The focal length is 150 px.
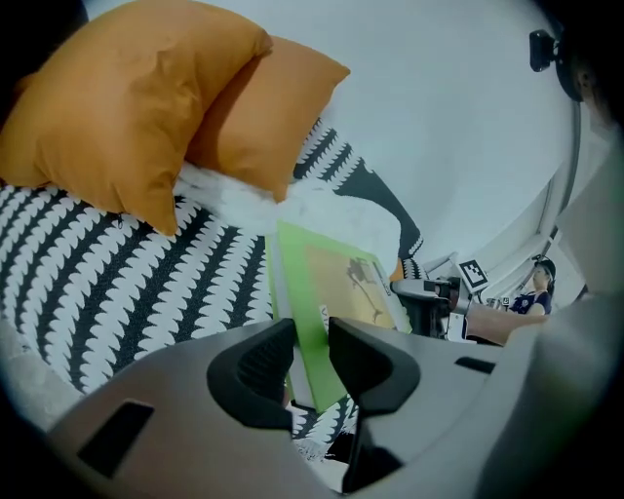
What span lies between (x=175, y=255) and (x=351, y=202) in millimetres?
456

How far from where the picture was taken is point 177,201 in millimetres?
220

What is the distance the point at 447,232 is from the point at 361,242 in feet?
2.313

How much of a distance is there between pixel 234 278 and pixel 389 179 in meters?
0.627

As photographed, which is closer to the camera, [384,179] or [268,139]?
[268,139]

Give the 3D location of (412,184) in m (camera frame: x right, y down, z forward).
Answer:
(0.437, -0.261, 0.532)

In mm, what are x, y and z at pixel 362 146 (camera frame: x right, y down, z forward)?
(184, -354, 455)

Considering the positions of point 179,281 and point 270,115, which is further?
point 270,115

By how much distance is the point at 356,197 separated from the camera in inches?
17.91

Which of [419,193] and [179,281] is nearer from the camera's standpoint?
[179,281]

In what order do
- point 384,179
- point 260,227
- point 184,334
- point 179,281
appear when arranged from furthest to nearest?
point 384,179 > point 260,227 > point 179,281 > point 184,334

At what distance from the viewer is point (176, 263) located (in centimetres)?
18.1

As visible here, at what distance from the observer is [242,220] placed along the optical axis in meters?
0.289

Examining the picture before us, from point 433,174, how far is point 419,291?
591mm

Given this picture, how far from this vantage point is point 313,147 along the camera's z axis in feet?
1.280

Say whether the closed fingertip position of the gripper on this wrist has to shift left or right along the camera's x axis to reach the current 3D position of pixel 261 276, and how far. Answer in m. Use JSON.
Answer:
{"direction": "left", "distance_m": 0.099}

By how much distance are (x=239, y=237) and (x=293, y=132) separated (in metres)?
0.235

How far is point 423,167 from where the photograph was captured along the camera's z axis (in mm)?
479

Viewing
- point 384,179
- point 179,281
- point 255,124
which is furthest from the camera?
point 384,179

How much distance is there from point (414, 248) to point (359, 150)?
21.61 inches

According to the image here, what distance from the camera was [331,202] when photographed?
1.421 ft

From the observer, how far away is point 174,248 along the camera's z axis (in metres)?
0.187

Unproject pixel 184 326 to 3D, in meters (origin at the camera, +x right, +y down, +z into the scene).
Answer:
(-0.164, 0.106, 0.144)

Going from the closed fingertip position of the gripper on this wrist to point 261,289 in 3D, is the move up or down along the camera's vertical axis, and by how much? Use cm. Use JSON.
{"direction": "down", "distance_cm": 2.5}

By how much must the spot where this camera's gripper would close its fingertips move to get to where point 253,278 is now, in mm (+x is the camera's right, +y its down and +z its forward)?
(-110, 6, 141)

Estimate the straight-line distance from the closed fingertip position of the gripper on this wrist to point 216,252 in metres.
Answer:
0.222

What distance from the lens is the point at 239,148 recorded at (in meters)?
0.214
